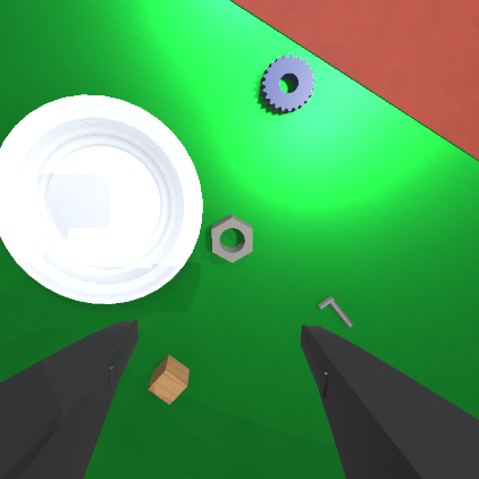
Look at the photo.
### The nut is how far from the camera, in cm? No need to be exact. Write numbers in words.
twenty-seven centimetres

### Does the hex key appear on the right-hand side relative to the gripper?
yes

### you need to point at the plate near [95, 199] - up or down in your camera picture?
up

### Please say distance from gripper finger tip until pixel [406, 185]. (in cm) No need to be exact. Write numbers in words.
twenty-three centimetres

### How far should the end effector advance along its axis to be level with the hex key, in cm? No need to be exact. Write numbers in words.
fifteen centimetres

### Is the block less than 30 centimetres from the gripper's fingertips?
yes

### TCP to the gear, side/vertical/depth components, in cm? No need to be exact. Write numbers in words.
right by six centimetres, up by twelve centimetres, forward by fourteen centimetres

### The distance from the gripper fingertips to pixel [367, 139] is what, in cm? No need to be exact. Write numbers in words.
twenty-one centimetres

